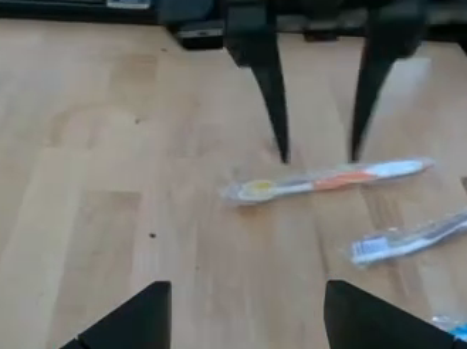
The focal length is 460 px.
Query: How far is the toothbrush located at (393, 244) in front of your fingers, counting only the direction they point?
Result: Something like 8.7 inches.
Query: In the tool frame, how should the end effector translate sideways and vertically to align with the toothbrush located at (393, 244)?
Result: The sideways and vertical offset from the gripper's axis to the toothbrush located at (393, 244) is 5.2 inches right and 3.3 inches down.
